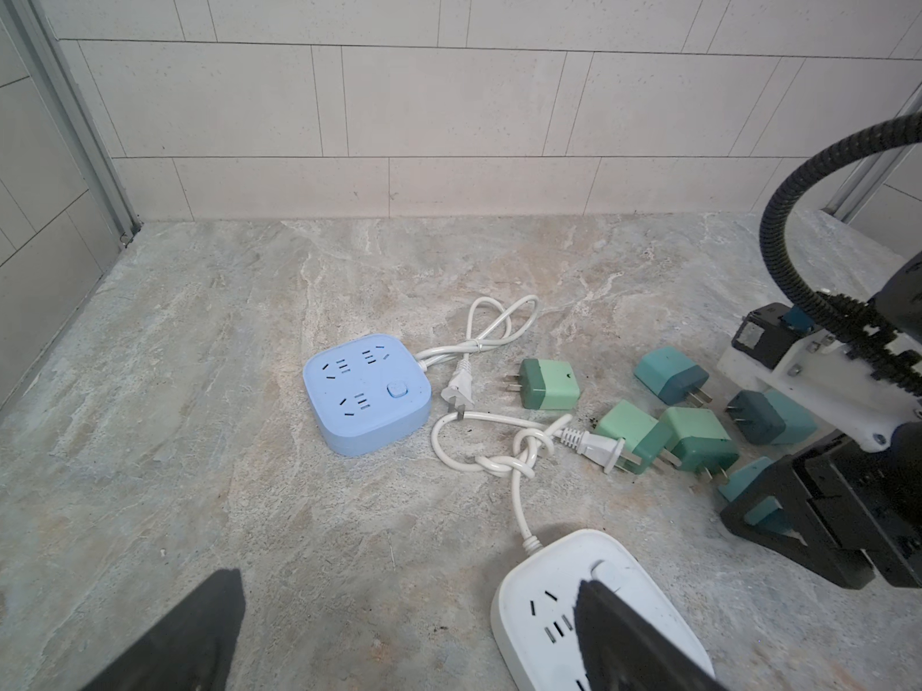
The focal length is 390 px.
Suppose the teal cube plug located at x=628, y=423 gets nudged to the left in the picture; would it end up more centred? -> yes
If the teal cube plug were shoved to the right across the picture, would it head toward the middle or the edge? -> the edge
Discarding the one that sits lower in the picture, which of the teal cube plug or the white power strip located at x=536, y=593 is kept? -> the teal cube plug
